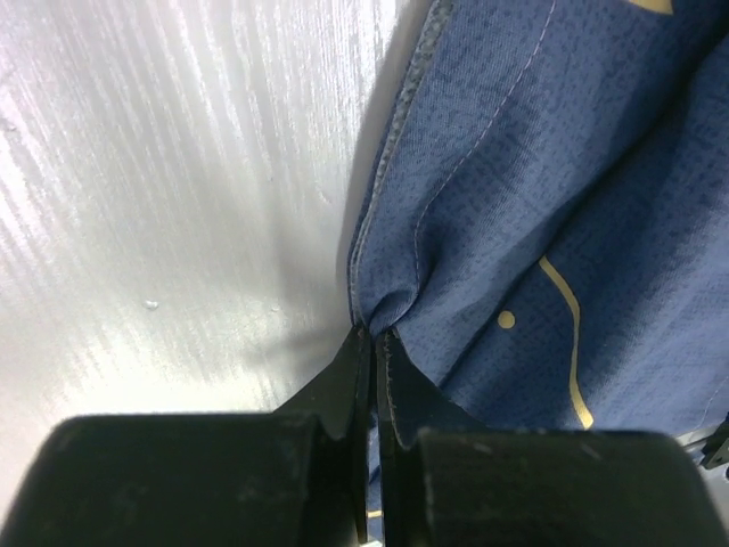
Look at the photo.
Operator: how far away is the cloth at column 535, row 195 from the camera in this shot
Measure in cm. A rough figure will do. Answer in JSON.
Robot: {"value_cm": 13}
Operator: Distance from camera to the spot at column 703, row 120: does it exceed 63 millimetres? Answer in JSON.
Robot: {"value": true}
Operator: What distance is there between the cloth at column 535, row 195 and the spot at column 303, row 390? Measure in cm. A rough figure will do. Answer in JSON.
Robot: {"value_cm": 8}
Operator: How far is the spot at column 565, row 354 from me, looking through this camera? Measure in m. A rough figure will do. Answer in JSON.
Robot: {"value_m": 0.15}
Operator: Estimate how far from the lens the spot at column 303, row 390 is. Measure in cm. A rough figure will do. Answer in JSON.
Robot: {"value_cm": 9}
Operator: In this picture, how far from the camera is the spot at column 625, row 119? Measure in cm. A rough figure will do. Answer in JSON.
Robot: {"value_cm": 12}
